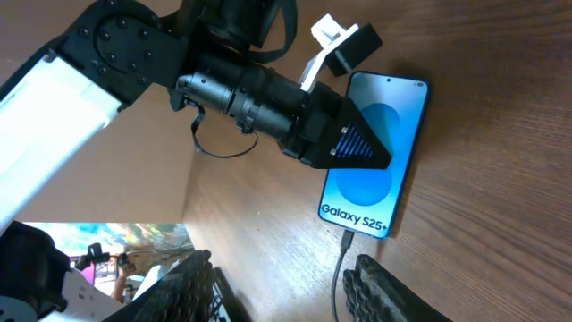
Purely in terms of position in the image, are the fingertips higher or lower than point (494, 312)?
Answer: higher
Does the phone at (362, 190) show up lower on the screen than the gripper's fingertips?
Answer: no
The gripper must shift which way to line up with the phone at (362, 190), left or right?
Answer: right
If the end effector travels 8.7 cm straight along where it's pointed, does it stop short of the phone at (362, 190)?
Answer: yes
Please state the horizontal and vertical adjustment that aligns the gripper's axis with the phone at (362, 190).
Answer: right: 7.9 cm; down: 8.0 cm
